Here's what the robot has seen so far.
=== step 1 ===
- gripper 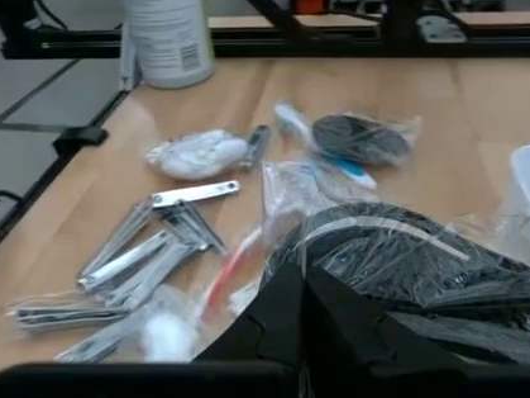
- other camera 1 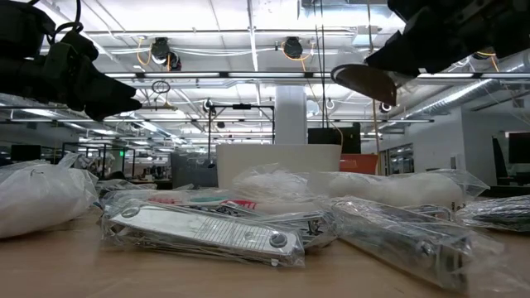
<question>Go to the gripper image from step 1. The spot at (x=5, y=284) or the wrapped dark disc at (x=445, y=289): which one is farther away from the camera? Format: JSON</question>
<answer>{"estimate": "spot at (x=5, y=284)"}</answer>
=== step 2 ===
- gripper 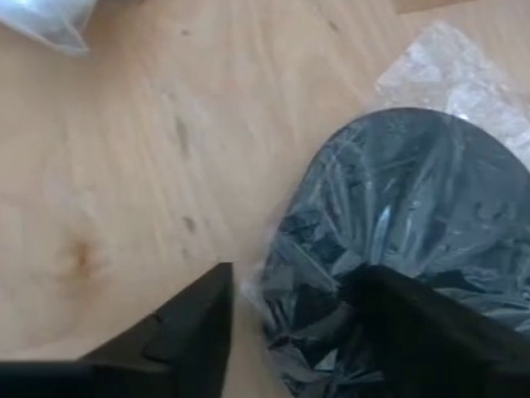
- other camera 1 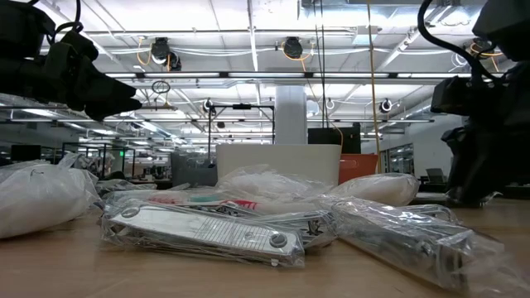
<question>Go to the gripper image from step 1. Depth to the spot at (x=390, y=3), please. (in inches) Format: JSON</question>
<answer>{"estimate_in": 21.7}</answer>
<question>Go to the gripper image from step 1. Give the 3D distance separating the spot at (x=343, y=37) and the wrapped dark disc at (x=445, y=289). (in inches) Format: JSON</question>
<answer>{"estimate_in": 21.5}</answer>
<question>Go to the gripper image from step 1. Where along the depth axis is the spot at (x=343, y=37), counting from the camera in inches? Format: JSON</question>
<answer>{"estimate_in": 23.4}</answer>
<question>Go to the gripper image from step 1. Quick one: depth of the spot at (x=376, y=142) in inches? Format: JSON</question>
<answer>{"estimate_in": 15.6}</answer>
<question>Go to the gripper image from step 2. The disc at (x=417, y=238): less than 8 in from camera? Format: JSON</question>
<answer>{"estimate": true}</answer>
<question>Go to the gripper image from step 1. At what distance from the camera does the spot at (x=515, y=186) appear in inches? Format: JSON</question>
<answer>{"estimate_in": 10.0}</answer>
